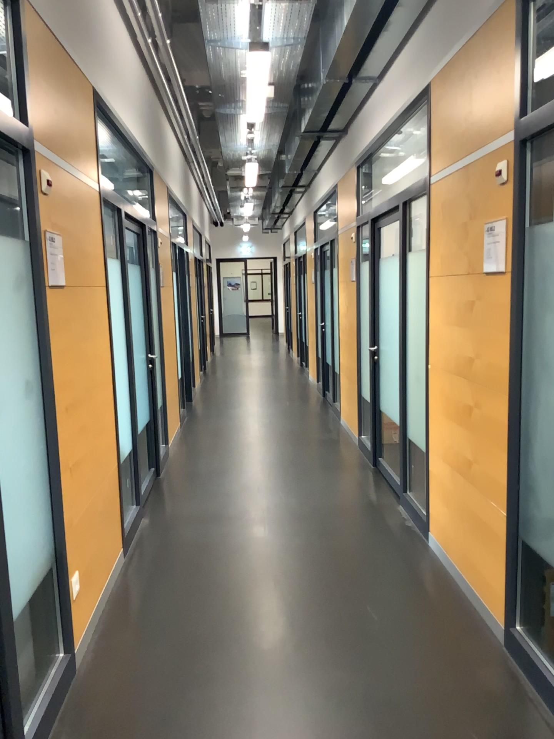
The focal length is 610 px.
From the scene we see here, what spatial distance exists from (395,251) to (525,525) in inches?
105

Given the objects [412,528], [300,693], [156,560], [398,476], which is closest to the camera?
[300,693]

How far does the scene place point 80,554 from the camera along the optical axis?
269cm

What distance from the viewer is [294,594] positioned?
10.1 ft

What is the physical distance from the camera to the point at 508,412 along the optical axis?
2.46 meters

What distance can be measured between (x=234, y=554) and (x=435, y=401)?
145 cm

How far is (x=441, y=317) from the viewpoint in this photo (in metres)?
3.15

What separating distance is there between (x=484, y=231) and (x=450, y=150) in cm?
56

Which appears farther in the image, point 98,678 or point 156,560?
point 156,560

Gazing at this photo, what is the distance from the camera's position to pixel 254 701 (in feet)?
7.58

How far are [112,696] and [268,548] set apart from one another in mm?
1411

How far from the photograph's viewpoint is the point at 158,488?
15.8 ft

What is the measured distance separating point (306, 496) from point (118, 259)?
2.13 m

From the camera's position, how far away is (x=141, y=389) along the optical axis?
169 inches

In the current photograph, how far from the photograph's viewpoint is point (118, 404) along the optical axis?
137 inches

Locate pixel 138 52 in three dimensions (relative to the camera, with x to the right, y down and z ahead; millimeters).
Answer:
(-1023, -2304, 4566)

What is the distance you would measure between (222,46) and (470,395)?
3.01m

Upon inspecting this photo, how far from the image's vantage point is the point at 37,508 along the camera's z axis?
86.5 inches

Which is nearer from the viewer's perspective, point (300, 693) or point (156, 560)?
point (300, 693)

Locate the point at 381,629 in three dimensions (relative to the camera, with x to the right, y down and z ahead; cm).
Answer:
(47, 120, 274)

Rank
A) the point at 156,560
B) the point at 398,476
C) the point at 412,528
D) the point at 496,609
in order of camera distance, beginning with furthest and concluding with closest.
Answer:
the point at 398,476
the point at 412,528
the point at 156,560
the point at 496,609

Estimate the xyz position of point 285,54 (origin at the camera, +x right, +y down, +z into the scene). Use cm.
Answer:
(7, -225, 450)

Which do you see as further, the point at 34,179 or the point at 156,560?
the point at 156,560
